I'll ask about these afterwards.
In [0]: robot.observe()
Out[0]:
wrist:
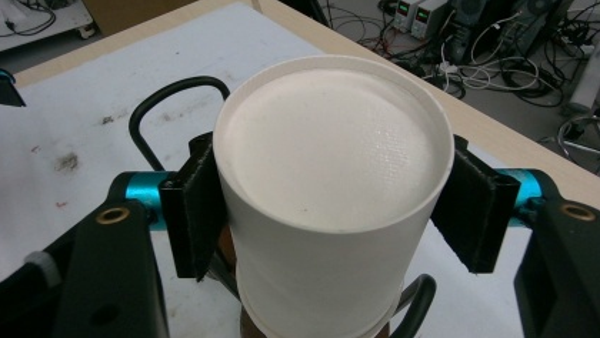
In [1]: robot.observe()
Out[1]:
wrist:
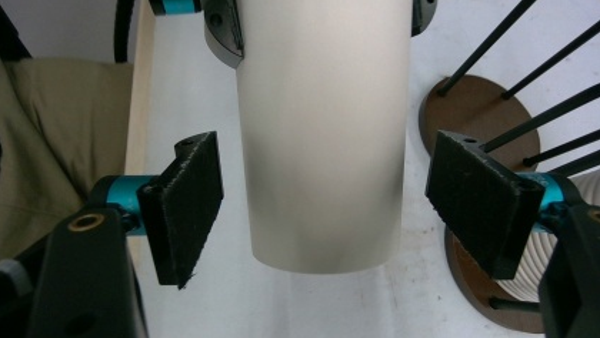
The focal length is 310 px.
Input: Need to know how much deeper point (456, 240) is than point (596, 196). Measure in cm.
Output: 7.1
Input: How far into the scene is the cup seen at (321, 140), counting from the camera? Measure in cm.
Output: 8.3
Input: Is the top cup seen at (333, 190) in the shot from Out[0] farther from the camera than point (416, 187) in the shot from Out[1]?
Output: no
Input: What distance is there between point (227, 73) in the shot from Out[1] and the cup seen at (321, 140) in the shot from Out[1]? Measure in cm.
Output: 19.3
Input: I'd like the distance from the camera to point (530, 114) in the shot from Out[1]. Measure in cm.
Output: 29.0
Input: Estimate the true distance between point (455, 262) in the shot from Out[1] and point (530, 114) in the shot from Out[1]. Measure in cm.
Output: 17.5
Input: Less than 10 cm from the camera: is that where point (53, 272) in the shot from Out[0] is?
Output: yes
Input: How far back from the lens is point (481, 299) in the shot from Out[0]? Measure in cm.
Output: 23.6
